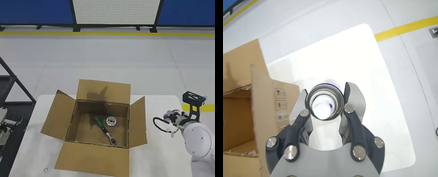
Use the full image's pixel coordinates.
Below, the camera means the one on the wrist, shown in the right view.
From the lens, the can at (324, 104) is about 88 millimetres away.
Comparing the spot at (257, 127) and the spot at (267, 6), the smaller distance from the camera belongs to the spot at (257, 127).
Compared with the spot at (369, 63), the spot at (413, 3) is farther from the lens by 560 millimetres.
The distance separating the spot at (413, 3) and the can at (324, 104) is roughly 1640 millimetres.
From the look of it, the spot at (338, 94) is 99 millimetres from the camera.
Seen from the camera, the spot at (327, 114) lies at a depth of 89 millimetres.
The depth of the spot at (416, 57) is 880 millimetres.
